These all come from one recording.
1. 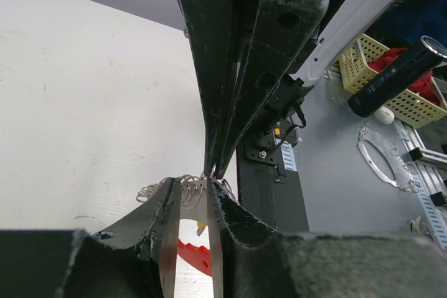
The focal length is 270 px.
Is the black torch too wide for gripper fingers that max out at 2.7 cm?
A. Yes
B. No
A
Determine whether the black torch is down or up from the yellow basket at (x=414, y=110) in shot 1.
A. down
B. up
B
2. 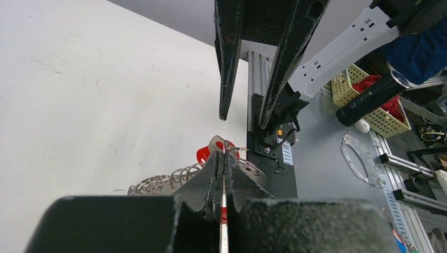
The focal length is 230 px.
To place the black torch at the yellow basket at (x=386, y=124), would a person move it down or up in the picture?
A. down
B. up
A
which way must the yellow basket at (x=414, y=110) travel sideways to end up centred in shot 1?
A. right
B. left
B
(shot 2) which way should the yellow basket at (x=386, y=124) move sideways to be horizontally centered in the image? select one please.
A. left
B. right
A
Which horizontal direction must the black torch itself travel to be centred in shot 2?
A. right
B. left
B
